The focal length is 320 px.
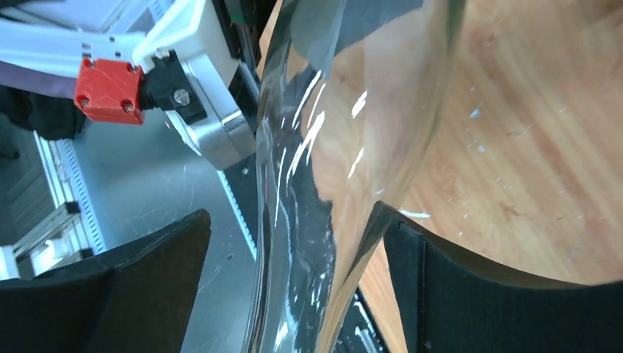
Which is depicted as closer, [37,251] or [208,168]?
[208,168]

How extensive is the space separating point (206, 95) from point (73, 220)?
0.74 meters

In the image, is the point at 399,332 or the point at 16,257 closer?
the point at 399,332

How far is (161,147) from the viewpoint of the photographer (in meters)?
0.58

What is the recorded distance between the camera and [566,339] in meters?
0.05

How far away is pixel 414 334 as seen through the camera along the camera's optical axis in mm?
105

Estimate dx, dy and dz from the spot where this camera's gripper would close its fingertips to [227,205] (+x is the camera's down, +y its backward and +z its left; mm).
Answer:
(31, -363, 126)

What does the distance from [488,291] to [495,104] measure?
356mm

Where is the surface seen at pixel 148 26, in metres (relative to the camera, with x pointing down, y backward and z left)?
(-0.280, -0.592, 0.304)

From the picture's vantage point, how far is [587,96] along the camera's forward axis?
0.32 m

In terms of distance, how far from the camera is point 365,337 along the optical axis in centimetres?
41.8

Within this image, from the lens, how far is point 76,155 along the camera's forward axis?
0.69m

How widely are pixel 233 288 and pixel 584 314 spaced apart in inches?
20.35

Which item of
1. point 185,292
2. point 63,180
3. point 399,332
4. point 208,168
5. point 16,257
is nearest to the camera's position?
point 185,292

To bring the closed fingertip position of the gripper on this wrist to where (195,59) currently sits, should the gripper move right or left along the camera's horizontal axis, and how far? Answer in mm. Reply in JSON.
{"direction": "left", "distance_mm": 40}

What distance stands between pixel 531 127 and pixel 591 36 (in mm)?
102

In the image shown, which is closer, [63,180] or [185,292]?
[185,292]

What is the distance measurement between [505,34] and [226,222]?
0.46 meters

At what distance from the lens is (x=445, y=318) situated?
0.08m

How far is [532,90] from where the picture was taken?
0.34 meters

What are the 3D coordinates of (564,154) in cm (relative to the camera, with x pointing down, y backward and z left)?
(-2.1, -32.8, -26.8)

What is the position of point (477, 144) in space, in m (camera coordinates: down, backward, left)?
(-0.035, -0.362, -0.195)

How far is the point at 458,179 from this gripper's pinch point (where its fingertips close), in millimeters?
287

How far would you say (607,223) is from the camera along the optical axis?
31.3 cm

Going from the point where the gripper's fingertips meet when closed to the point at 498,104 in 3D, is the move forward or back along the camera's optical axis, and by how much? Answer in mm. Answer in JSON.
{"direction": "forward", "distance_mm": 204}

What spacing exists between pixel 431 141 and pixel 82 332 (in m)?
0.38

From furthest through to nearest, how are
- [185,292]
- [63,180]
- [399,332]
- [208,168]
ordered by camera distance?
[63,180], [208,168], [399,332], [185,292]
